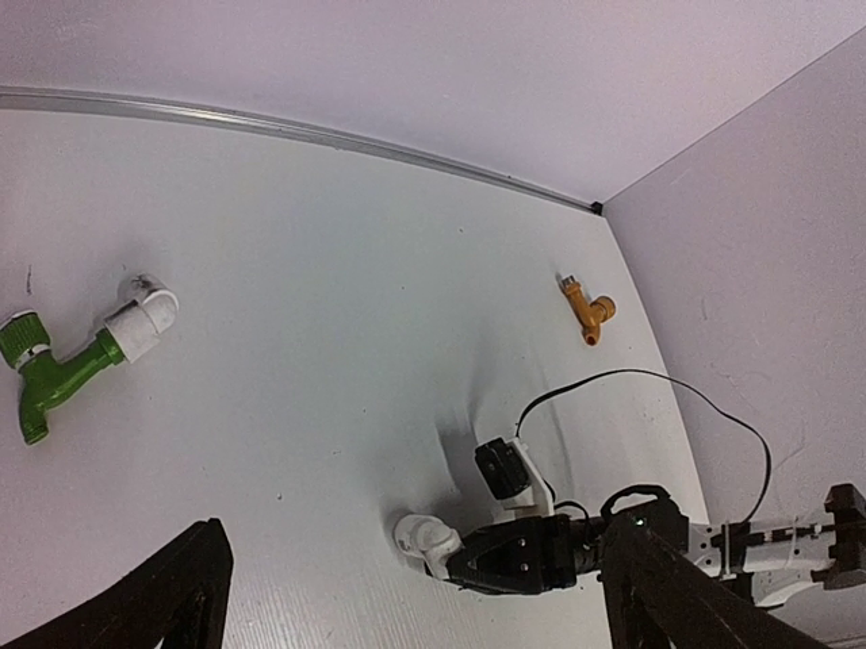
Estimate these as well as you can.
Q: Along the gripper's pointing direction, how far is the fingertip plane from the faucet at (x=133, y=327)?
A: 17.8 centimeters
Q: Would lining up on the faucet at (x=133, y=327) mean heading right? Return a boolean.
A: false
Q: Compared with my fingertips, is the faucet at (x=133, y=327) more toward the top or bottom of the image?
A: top
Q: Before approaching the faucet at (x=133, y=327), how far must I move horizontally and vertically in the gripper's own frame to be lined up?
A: left 19.7 centimeters, down 3.6 centimeters
